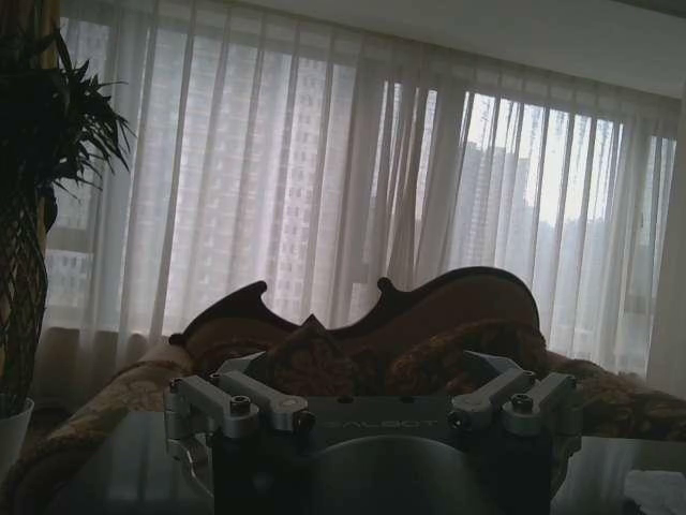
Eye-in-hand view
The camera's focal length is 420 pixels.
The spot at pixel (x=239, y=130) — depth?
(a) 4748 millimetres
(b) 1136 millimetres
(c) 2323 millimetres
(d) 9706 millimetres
c
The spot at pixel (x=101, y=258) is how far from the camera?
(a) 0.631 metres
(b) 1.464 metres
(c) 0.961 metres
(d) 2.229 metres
d
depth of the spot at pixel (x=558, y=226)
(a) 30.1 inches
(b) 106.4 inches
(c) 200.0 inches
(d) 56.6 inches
b
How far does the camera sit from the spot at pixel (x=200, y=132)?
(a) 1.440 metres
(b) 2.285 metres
b
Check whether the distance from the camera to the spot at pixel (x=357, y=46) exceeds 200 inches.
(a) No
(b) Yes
a
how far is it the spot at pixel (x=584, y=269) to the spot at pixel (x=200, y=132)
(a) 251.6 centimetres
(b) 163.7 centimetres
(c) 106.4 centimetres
a
